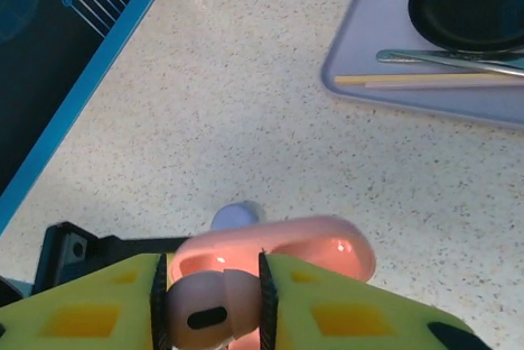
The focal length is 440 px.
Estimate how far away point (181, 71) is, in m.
0.629
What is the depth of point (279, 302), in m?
0.068
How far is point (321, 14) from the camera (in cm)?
55.6
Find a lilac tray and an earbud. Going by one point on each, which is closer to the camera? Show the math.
Lilac tray: at (375, 25), depth ≈ 50.0 cm
Earbud: at (213, 306), depth ≈ 8.1 cm
Comparison: 8.1 < 50.0
Closer: earbud
